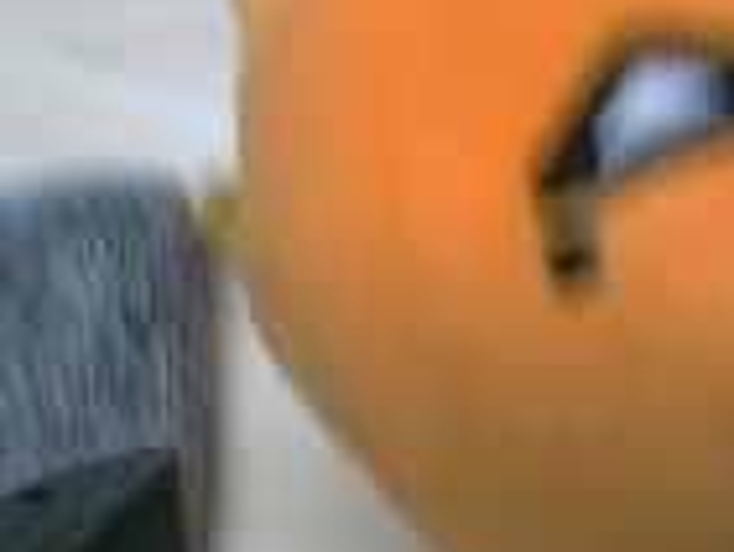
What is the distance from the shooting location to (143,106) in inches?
11.02

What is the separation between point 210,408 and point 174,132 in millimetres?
73

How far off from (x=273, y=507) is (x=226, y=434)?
0.062 feet

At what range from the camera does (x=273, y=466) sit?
218 millimetres

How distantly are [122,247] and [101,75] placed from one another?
0.06 metres

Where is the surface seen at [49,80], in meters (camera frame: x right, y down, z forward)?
(-0.070, -0.044, 0.292)

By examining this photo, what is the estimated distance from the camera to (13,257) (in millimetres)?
255

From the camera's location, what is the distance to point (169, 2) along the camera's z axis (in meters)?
0.30

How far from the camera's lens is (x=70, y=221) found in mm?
257

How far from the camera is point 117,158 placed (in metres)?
0.27

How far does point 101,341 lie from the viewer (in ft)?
0.80

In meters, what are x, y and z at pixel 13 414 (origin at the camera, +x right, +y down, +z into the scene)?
(-0.066, 0.028, 0.239)

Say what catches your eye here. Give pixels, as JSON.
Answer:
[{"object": "orange plush toy", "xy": [705, 216]}]

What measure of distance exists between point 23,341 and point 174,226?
0.122 feet

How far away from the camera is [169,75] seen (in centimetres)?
28.4
